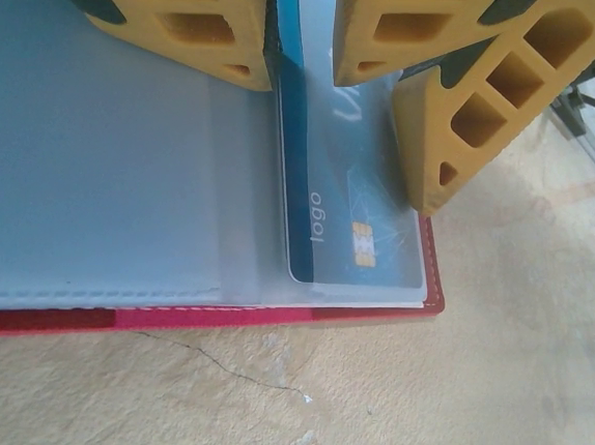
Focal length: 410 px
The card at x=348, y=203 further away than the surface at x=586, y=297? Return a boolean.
False
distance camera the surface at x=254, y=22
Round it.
It's roughly 6 cm from the lens.
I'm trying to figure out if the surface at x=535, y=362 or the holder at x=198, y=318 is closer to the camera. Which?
Closer: the holder at x=198, y=318
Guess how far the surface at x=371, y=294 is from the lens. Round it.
About 10 cm.
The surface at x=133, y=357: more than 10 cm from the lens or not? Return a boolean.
False
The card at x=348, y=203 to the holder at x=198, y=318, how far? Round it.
Looks like 5 cm.
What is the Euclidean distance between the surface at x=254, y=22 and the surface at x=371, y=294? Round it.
That's roughly 7 cm.
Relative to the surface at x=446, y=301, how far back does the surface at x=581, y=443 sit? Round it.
Something like 5 cm.
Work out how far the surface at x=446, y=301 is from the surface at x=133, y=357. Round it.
That's roughly 11 cm.
